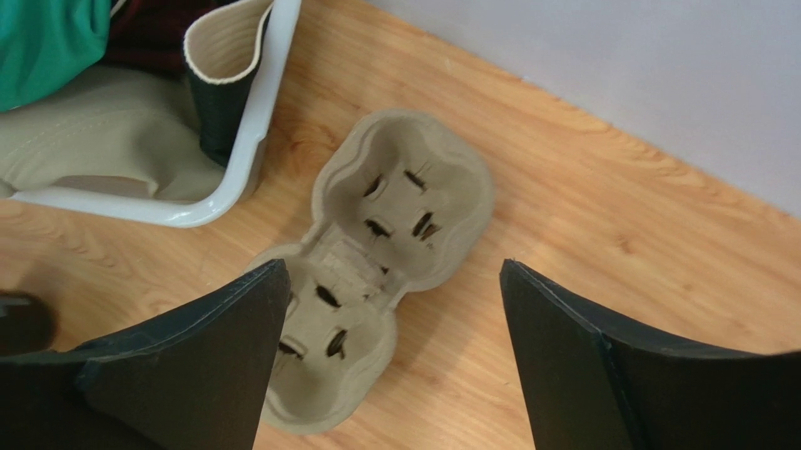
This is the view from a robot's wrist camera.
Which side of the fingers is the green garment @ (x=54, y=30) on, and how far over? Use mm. 167 mm left
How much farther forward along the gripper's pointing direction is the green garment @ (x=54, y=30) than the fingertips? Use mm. around 115 mm
